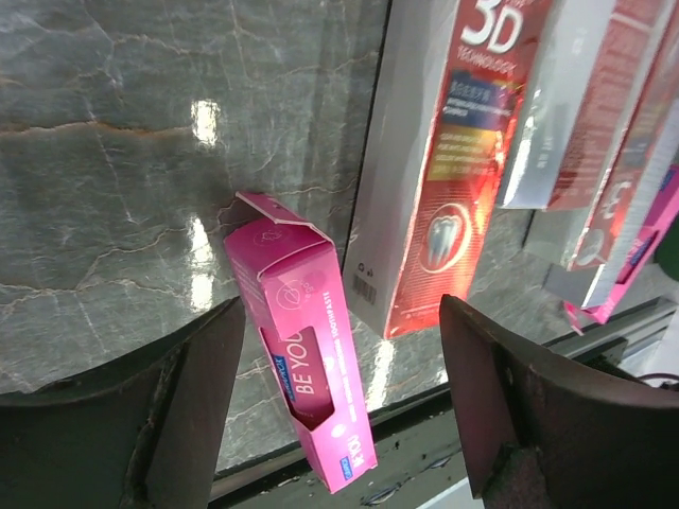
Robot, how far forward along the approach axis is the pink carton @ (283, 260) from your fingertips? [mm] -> 15 mm
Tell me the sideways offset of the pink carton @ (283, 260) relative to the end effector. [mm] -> 21 mm to the left
